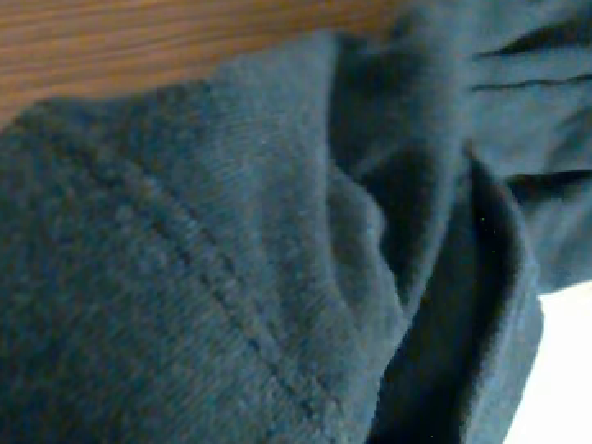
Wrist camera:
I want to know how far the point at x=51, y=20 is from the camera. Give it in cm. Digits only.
21.1
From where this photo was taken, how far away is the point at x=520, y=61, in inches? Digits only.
10.7
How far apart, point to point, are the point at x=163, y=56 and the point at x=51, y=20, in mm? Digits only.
46
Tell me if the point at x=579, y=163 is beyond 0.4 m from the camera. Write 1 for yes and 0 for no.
0
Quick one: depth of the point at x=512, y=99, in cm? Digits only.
27.4
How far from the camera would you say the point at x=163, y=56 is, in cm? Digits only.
22.8
